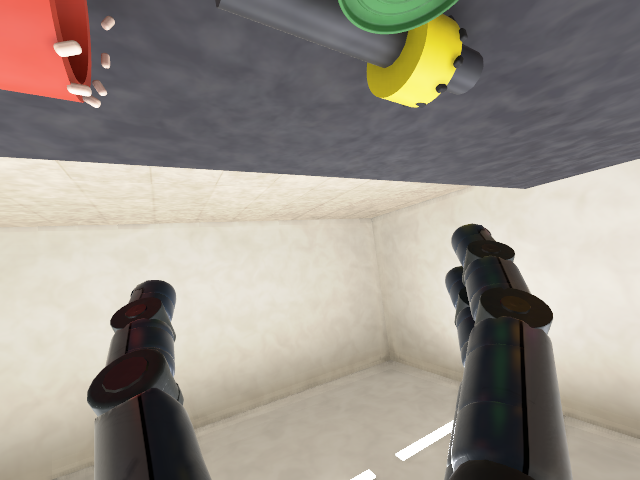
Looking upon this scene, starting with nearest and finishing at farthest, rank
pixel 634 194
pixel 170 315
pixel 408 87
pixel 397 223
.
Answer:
pixel 170 315, pixel 408 87, pixel 634 194, pixel 397 223

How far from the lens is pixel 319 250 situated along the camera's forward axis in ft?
19.837

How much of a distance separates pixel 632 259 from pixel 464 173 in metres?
3.817

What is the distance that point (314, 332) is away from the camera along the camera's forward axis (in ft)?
18.793

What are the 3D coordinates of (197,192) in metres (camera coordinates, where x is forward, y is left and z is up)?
(3.282, 1.405, 0.545)

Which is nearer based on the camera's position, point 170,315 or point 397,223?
point 170,315

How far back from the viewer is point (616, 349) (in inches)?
128.74

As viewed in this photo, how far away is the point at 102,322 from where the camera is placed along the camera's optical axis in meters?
4.137

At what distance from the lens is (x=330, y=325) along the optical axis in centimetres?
592.4

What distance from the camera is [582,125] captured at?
1.810 feet

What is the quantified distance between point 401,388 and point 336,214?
11.176ft

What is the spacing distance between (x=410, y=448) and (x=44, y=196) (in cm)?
482.8

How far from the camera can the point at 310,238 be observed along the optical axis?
5.982 meters

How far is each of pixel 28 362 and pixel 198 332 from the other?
2045 millimetres

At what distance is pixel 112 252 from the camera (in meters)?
4.309

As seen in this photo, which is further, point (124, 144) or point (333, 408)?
point (333, 408)

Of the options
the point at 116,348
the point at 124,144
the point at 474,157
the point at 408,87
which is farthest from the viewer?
the point at 474,157

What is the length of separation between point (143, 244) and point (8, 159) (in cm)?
264.3

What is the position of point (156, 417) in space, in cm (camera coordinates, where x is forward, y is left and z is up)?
(6.1, 3.5, -3.8)

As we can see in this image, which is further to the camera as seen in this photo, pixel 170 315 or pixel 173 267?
pixel 173 267

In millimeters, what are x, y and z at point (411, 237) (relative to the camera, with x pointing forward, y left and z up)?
(5806, -1856, 51)

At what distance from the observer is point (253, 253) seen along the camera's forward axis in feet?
17.557

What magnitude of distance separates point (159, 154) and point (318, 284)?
219.18 inches
